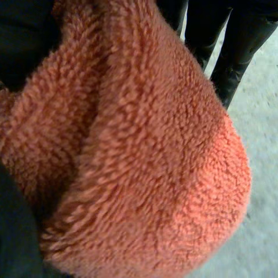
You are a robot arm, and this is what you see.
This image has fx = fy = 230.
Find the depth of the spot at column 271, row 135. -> The camera is 45.9 centimeters from the spot at column 271, row 135.
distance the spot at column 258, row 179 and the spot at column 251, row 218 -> Roughly 7.4 centimeters.
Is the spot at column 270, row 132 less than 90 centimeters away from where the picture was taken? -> yes
